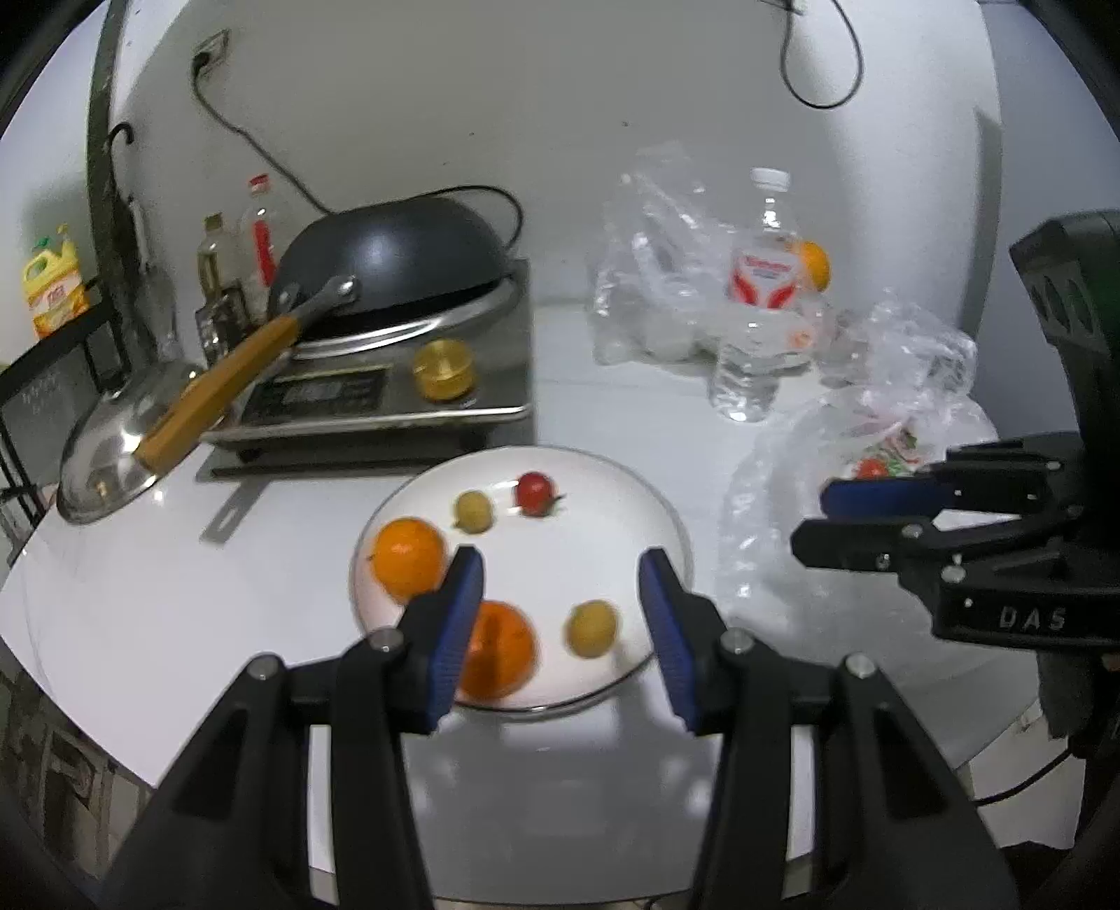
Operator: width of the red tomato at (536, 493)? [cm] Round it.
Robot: 3 centimeters
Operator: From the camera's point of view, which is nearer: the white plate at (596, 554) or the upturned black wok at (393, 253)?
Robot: the white plate
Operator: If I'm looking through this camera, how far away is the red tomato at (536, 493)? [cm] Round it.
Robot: 26 centimeters
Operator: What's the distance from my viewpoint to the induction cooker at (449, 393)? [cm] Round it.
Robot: 26 centimeters
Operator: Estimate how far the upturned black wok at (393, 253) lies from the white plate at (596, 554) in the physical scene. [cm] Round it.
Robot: 32 centimeters
